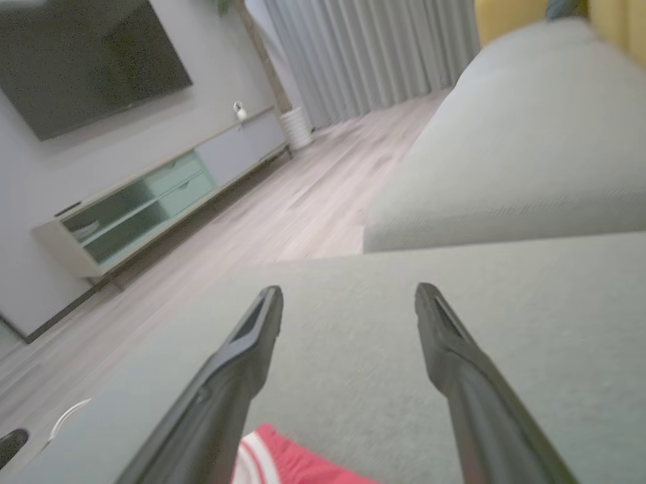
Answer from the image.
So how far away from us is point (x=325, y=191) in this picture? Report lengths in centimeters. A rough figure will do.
In this image, the depth of point (x=325, y=191) is roughly 205cm.

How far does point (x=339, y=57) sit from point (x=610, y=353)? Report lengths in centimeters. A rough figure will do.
Taking depth into account, point (x=610, y=353) and point (x=339, y=57) are 415cm apart.

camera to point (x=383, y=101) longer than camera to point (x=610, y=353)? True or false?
true

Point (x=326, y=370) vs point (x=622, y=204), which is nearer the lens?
Looking at point (x=326, y=370) and point (x=622, y=204), what sits nearer the lens is point (x=326, y=370).

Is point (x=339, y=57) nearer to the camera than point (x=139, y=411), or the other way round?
Point (x=139, y=411) and point (x=339, y=57) differ in depth, and the closer of them is point (x=139, y=411).

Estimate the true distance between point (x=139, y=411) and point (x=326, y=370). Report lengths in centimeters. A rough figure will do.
The estimated distance from point (x=326, y=370) to point (x=139, y=411) is 23cm.

